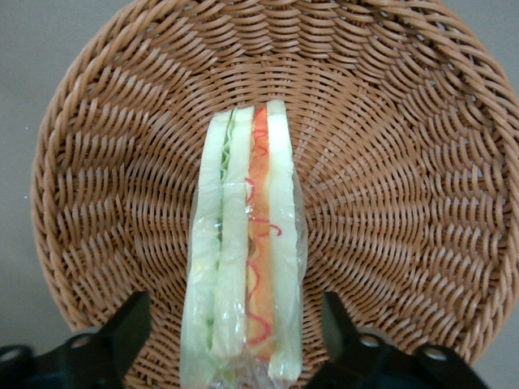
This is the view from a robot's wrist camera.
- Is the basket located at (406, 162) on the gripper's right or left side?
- Right
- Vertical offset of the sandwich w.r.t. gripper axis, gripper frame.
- 3.1 centimetres up
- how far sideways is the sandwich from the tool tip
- 0.4 centimetres to the right
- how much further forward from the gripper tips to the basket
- About 6.0 centimetres
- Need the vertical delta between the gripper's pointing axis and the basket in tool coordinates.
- 6.8 centimetres up
